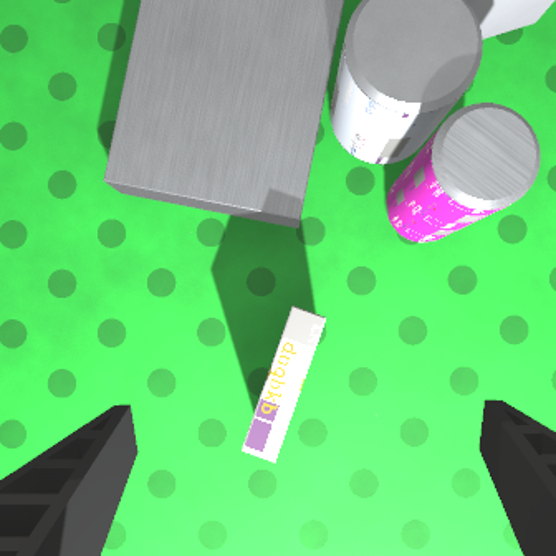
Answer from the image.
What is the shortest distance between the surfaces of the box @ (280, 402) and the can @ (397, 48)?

4.6 in

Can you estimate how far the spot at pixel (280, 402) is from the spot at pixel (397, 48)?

7.8 in

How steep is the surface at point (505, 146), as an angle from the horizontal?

0°

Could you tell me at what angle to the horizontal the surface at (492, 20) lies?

90°

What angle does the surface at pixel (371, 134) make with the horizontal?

90°

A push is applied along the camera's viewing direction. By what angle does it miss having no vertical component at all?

86°

